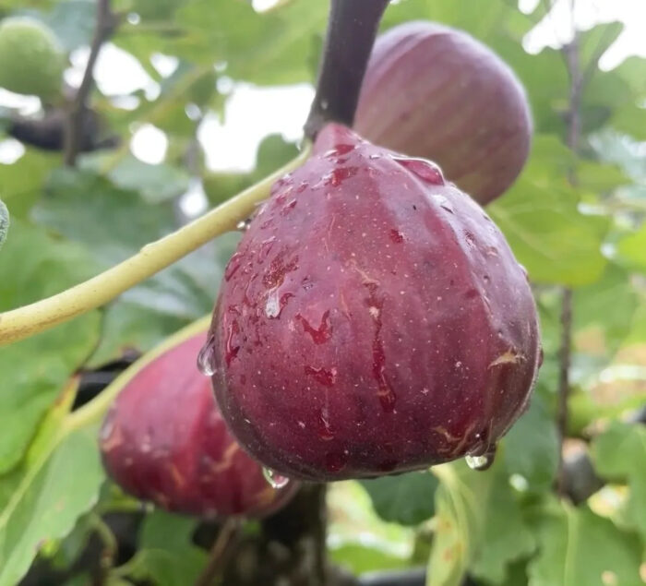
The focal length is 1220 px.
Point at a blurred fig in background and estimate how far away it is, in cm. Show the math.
Location: (182, 442)
Opposite edges: (126, 372), (245, 516)
Size in the image = sqrt((245 - 126)^2 + (516 - 372)^2) = 187 px
Real size: about 4.0 cm
Depth = focal length * real size / size in the image = 1220 * 4.0 / 187 = 26.1 cm
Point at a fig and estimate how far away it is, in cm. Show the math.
Location: (371, 320)
Opposite edges: (365, 475), (376, 149)
Size in the image = sqrt((376 - 365)^2 + (475 - 149)^2) = 326 px
Real size: about 4.9 cm
Depth = focal length * real size / size in the image = 1220 * 4.9 / 326 = 18.3 cm
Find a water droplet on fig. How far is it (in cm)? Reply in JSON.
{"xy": [423, 170], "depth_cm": 19.4}
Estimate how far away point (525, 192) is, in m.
0.326
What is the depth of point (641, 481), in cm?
34.5
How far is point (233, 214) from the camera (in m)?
0.203
